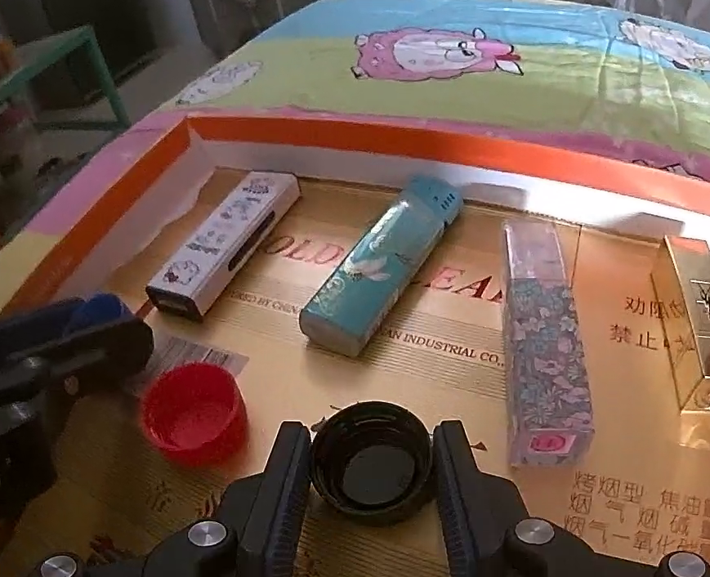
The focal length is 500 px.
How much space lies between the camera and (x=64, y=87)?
6.690 feet

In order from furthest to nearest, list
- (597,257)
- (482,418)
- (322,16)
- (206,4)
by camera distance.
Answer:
(206,4) > (322,16) > (597,257) > (482,418)

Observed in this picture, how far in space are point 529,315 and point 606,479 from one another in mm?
50

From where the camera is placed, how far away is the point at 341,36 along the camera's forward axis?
0.373 metres

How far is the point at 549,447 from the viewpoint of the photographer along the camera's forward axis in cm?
11.4

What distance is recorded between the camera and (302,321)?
6.17 inches

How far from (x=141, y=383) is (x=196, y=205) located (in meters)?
0.103

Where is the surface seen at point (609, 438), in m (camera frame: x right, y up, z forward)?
(0.070, -0.041, 0.122)

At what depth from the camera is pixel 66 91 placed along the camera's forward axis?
2053 millimetres

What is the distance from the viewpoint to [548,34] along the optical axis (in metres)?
0.330

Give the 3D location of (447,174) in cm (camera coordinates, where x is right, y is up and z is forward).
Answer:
(3.6, 4.5, 19.3)

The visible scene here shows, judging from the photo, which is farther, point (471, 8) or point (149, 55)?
point (149, 55)

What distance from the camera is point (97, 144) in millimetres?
1525

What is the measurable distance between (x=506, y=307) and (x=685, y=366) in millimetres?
60

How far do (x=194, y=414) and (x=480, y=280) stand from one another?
10.4 cm

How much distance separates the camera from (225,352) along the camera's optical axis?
162 mm

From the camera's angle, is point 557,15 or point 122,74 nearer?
point 557,15

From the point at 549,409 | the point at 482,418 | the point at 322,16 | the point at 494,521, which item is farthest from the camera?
the point at 322,16

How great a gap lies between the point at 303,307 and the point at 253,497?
0.077m

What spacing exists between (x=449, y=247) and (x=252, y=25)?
1989 millimetres

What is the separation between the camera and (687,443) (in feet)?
0.380

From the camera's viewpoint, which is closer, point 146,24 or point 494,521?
point 494,521

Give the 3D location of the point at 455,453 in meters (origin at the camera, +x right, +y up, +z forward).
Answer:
(0.021, -0.034, 0.099)
